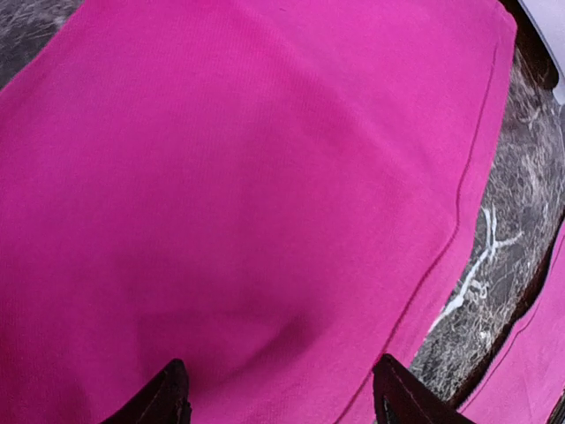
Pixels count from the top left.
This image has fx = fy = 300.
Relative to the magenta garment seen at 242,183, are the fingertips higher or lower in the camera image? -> lower
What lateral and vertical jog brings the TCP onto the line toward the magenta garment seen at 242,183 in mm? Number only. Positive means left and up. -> [14, 53]
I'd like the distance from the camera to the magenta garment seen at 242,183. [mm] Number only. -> 109
